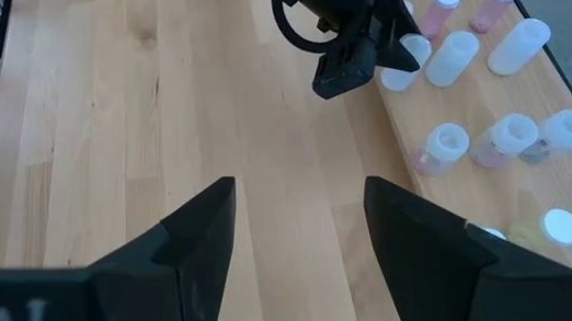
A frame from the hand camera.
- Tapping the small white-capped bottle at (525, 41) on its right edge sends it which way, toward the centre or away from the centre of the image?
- toward the centre
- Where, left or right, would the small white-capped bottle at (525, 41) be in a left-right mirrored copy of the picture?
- left
